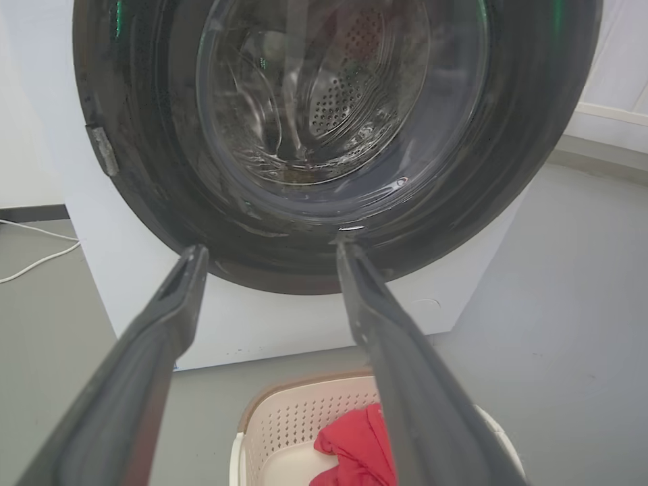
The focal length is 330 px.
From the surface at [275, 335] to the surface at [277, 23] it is 461 mm.
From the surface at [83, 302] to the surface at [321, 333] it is 560 mm.
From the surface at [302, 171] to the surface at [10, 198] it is 1001 mm.
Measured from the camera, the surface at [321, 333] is 605 mm away.
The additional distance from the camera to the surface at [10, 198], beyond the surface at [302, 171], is 414 mm.
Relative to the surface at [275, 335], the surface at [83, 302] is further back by 124 mm.
